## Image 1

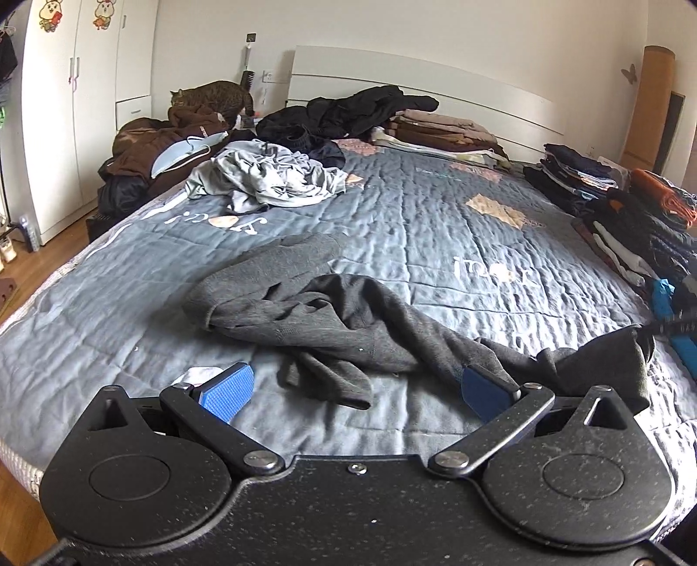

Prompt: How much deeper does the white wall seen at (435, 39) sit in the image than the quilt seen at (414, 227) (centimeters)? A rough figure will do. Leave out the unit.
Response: 74

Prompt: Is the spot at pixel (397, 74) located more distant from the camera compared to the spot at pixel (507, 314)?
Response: Yes.

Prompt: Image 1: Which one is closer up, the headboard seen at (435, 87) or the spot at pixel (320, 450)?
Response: spot at pixel (320, 450)

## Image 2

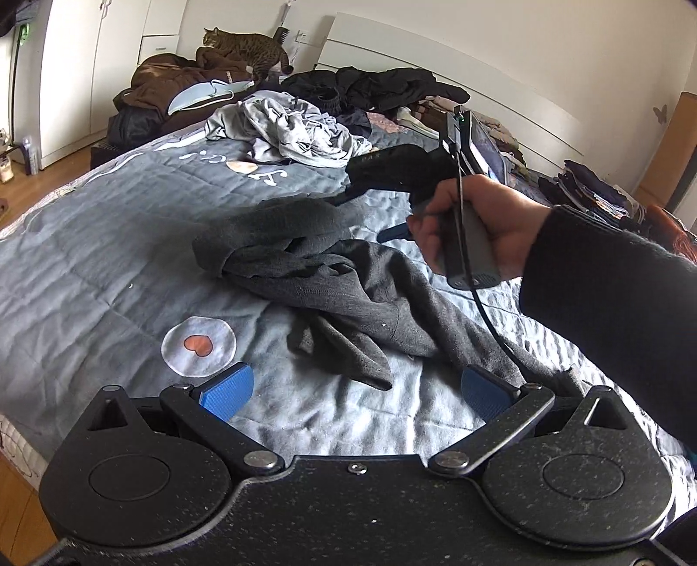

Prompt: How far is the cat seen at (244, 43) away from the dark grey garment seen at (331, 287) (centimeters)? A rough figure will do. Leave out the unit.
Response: 163

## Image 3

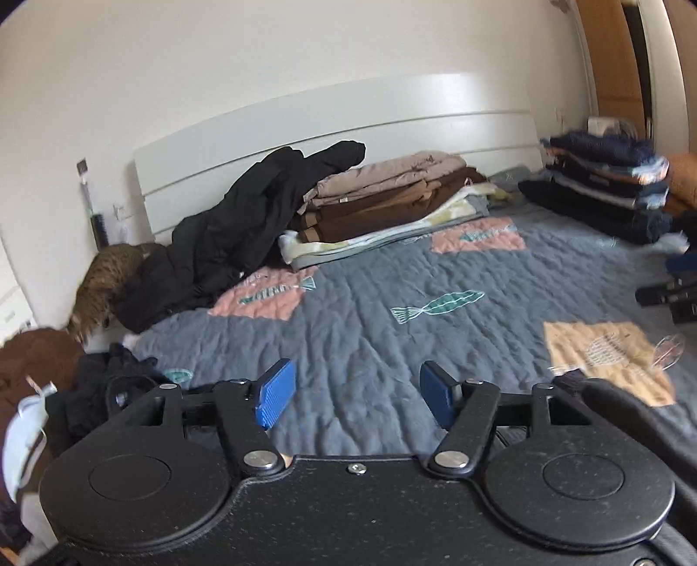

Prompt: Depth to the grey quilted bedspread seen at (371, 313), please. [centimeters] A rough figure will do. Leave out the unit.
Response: 59

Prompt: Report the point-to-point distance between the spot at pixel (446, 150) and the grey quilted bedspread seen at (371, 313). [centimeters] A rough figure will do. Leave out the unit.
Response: 93

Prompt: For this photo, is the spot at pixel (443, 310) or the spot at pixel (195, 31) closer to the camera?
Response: spot at pixel (443, 310)

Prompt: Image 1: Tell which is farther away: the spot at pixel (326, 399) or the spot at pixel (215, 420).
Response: spot at pixel (326, 399)

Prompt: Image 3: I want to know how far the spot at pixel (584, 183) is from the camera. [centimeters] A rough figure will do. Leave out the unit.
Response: 71

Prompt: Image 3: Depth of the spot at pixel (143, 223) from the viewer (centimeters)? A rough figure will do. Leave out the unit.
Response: 119

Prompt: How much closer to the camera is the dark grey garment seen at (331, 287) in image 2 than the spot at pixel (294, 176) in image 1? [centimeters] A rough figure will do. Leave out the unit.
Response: 42

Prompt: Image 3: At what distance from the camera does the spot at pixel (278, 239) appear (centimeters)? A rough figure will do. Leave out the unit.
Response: 87

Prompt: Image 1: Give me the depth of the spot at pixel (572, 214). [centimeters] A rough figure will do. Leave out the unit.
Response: 107

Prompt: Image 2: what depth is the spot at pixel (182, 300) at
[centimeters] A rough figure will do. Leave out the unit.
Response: 29

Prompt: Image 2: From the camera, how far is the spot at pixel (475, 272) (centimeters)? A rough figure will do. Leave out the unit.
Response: 23

